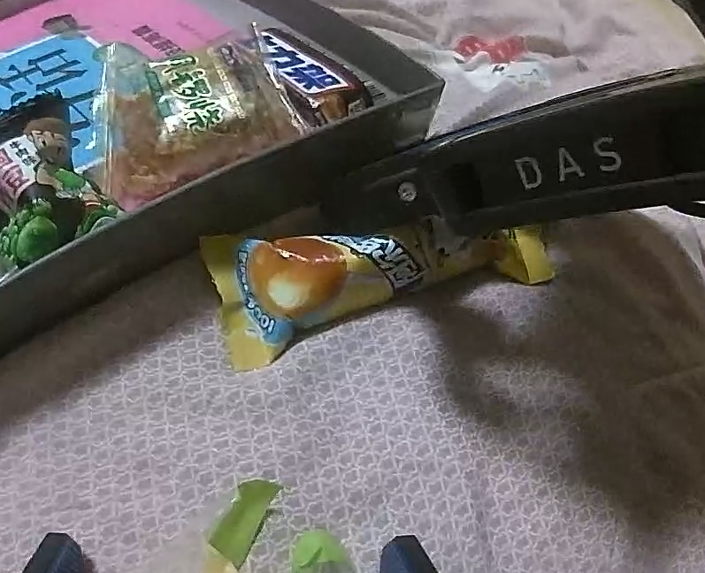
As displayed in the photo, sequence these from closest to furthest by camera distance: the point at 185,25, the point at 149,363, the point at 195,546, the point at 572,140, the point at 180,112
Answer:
the point at 572,140
the point at 195,546
the point at 149,363
the point at 180,112
the point at 185,25

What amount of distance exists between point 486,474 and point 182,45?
221 millimetres

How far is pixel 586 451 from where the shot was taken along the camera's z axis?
0.463 feet

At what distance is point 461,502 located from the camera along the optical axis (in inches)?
4.99

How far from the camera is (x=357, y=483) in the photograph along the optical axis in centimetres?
12.6

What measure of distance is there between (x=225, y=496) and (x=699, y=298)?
195mm

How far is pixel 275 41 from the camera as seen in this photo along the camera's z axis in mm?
209

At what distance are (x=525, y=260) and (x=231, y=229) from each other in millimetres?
95

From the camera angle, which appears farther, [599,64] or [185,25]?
[599,64]

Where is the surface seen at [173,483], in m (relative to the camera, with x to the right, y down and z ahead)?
(-0.042, 0.046, 0.117)

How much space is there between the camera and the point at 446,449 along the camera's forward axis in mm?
136

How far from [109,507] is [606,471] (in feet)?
0.439

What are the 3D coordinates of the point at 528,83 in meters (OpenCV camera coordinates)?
(0.093, -0.106, 0.257)

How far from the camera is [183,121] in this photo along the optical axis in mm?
160

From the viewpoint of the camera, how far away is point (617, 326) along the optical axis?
173 mm

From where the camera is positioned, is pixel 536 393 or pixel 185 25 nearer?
pixel 536 393

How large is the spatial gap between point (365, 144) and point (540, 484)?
119 mm

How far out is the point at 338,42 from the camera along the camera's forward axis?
0.733 feet

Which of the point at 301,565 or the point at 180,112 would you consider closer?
the point at 301,565

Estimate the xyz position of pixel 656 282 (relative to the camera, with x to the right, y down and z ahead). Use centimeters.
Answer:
(11.9, -0.8, 19.0)

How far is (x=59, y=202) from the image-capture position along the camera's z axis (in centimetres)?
12.9

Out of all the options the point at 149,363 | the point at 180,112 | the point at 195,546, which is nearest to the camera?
the point at 195,546

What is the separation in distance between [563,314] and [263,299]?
97mm
